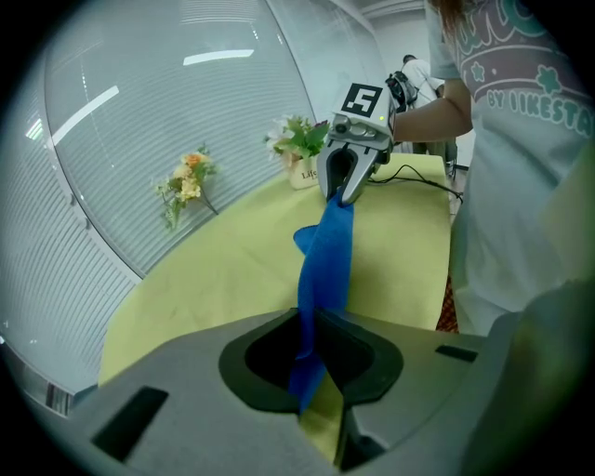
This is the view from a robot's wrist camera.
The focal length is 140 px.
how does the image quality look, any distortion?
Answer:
it's a fisheye view with dark corners and curved lines, and it looks a bit soft.
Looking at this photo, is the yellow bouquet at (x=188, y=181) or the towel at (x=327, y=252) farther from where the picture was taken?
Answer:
That would be the yellow bouquet.
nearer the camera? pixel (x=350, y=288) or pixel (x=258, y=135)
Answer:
Pixel (x=350, y=288), by the look of it.
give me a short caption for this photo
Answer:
two grippers holding a blue cloth over a table
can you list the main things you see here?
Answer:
two grippers, blue fabric, flowers, a yellow-green table covering, blinds, a person
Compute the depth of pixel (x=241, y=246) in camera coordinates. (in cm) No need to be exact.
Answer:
Approximately 25 centimeters.
